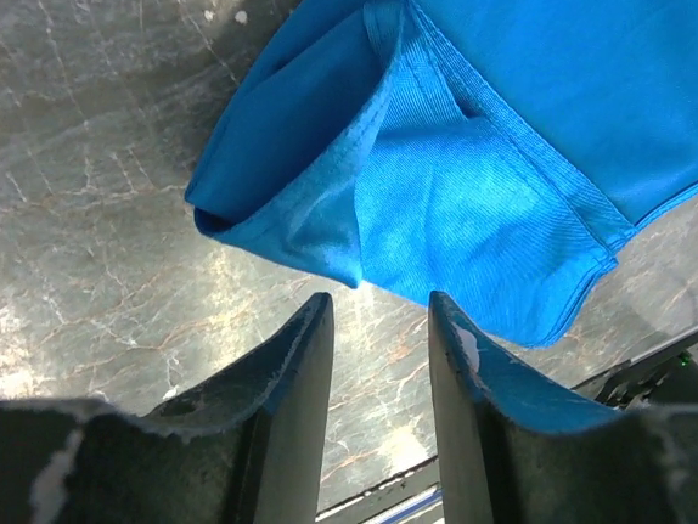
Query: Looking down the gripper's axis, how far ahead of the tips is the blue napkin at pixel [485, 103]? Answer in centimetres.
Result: 6.2 cm.
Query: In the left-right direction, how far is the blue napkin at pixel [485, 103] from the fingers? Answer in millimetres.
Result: Right 35 mm.
